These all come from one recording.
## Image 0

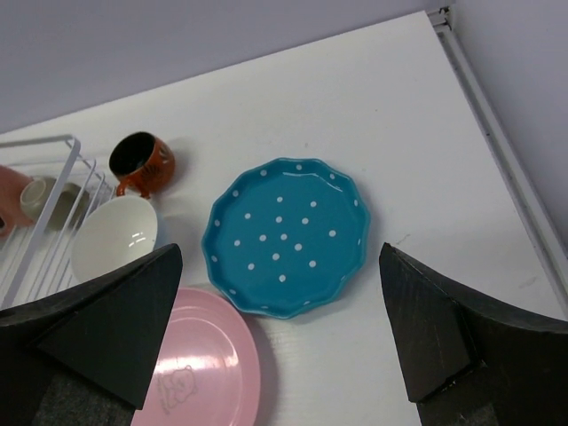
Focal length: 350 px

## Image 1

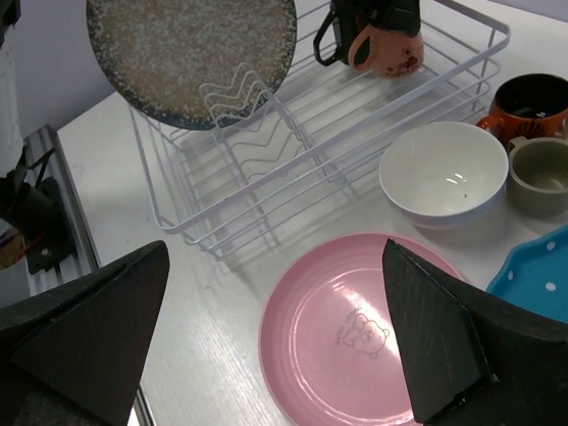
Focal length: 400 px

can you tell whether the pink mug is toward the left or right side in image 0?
Left.
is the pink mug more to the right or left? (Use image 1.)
Right.
